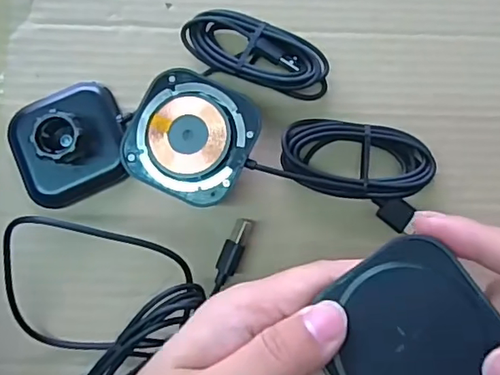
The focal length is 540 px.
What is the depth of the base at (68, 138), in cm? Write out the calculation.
Edges: (16, 164), (130, 115)
Physical size ≈ 6.5 cm
Apparent size = √((130 − 16)² + (164 − 115)²) = 124 px
Distance = focal length × physical size / apparent size = 540 × 6.5 / 124 = 28.3 cm
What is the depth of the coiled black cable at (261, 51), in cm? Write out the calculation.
Edges: (181, 30), (328, 73)
Physical size ≈ 8.6 cm
Apparent size = √((328 − 181)² + (73 − 30)²) = 153 px
Distance = focal length × physical size / apparent size = 540 × 8.6 / 153 = 30.4 cm
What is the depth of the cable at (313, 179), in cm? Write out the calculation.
Edges: (248, 160), (407, 227)
Physical size ≈ 9.1 cm
Apparent size = √((407 − 248)² + (227 − 160)²) = 173 px
Distance = focal length × physical size / apparent size = 540 × 9.1 / 173 = 28.4 cm
